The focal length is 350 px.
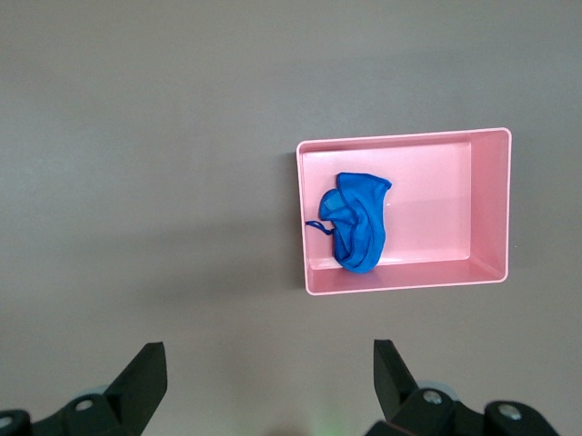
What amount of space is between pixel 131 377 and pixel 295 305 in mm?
567

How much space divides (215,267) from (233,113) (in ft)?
0.926

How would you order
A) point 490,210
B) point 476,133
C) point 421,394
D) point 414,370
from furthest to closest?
point 414,370, point 490,210, point 476,133, point 421,394

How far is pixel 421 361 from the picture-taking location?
2.267ft

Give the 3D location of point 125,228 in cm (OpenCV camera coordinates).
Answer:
(-31.0, 1.7, 65.0)

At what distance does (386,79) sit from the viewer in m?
0.606

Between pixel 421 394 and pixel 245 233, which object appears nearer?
pixel 421 394

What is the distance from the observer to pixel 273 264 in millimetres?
660

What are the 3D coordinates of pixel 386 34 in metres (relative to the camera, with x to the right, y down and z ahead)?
(0.160, -0.316, 0.594)

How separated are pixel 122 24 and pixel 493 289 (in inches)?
32.34

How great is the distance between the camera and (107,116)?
61.8cm

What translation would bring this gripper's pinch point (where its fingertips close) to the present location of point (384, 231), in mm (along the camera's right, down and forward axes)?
(171, -39, 457)

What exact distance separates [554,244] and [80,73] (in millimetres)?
912

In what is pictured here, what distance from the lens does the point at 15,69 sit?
60.6cm

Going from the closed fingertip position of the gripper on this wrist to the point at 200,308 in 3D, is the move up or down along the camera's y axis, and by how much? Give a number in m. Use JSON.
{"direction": "down", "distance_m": 0.111}

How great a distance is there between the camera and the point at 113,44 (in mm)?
599

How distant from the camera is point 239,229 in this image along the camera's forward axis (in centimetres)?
64.9

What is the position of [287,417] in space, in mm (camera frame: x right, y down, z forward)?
(-11, 404, 712)

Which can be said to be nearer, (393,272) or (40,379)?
(393,272)

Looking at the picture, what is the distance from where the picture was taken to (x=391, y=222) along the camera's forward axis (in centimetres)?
64.5

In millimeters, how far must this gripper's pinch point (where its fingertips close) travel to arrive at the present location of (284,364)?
576

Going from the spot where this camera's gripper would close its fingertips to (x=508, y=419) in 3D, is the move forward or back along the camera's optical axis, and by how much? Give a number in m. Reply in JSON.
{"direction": "back", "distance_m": 0.071}

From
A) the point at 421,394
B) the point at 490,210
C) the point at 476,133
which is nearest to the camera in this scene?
the point at 421,394

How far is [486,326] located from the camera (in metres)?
0.678

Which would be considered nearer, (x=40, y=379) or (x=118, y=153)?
(x=118, y=153)

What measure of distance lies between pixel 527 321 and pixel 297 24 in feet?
2.287

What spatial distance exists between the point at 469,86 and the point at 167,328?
711mm
